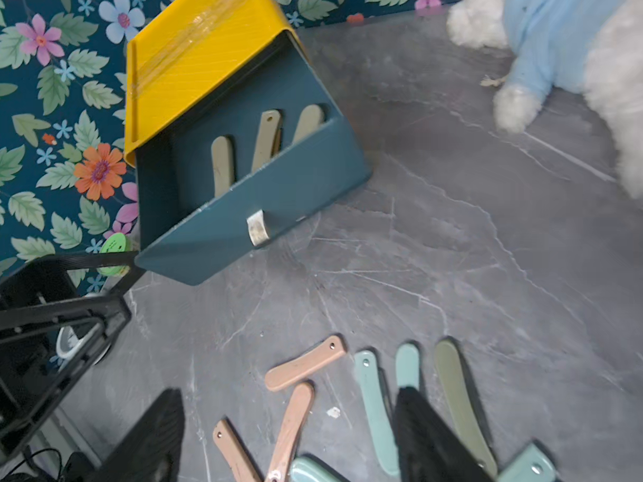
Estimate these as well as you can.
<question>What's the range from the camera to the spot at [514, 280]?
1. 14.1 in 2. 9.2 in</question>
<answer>1. 14.1 in</answer>
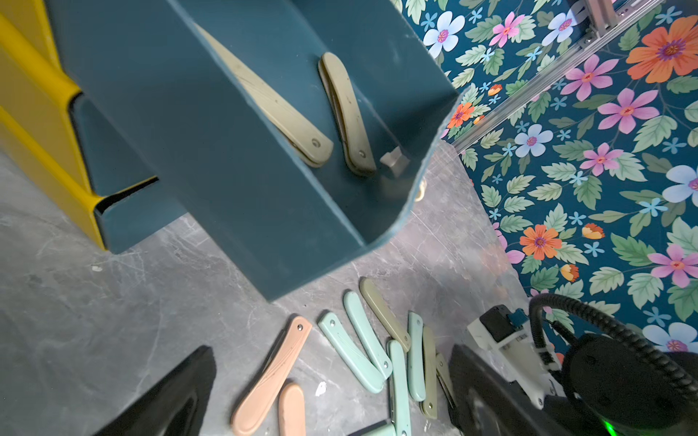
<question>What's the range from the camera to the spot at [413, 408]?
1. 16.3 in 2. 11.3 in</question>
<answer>2. 11.3 in</answer>
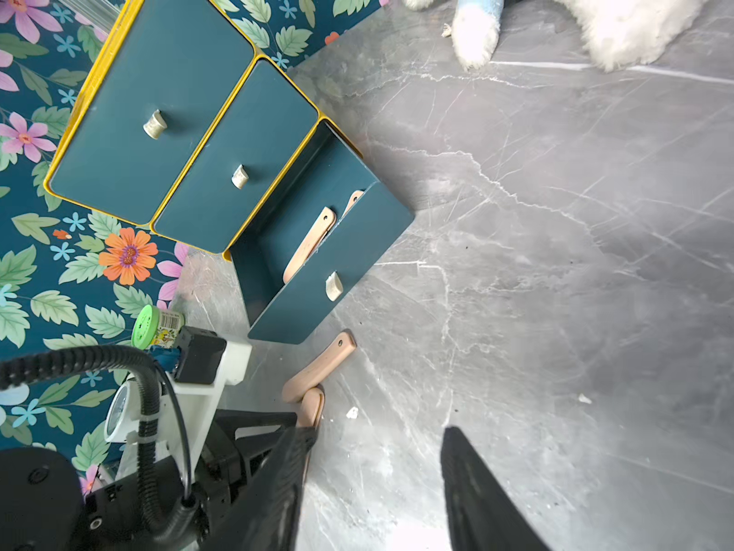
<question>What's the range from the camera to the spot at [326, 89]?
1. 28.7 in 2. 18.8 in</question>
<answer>2. 18.8 in</answer>
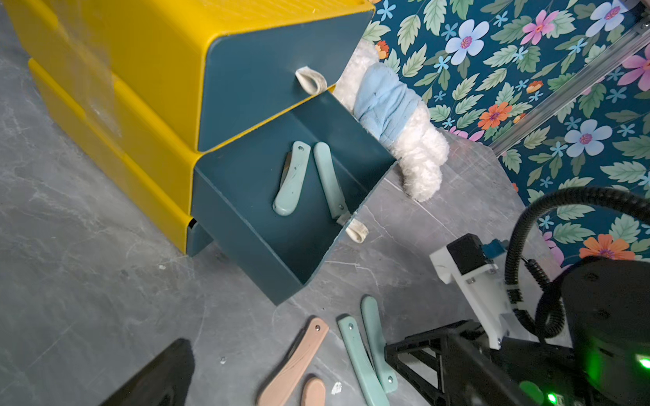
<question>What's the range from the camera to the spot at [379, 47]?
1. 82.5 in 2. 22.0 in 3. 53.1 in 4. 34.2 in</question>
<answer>2. 22.0 in</answer>
